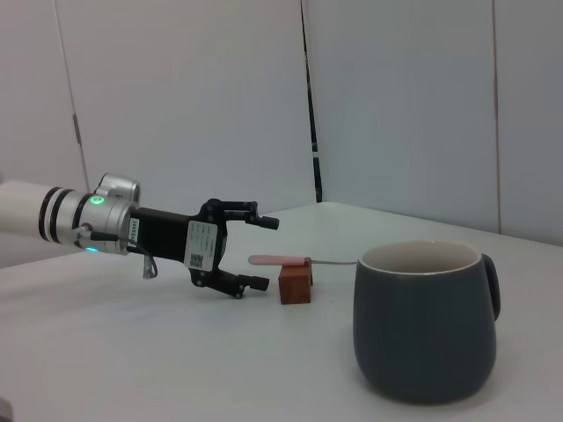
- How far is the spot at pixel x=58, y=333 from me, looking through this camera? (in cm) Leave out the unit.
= 51.2
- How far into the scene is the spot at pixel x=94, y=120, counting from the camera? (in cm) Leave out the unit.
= 83.2
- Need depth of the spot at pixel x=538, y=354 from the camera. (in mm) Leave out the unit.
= 386
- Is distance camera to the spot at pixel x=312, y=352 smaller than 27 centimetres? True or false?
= false
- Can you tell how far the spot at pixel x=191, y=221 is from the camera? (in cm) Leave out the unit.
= 52.8
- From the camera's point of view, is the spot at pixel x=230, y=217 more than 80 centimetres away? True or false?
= false
